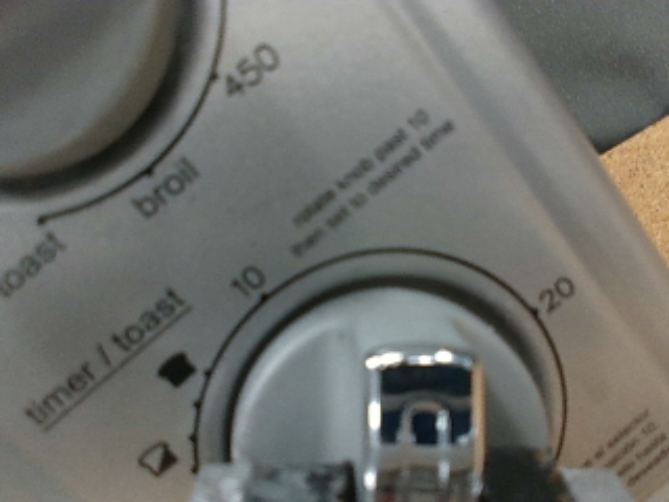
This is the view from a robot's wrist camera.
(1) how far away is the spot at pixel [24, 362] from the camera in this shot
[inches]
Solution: 2.6
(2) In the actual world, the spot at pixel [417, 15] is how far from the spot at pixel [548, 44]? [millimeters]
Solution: 289
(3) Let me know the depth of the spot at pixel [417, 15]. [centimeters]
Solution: 6.5
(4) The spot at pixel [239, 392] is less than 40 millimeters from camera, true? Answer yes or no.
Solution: No
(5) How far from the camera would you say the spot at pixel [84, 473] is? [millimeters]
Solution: 69
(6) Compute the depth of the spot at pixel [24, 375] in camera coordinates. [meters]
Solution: 0.066
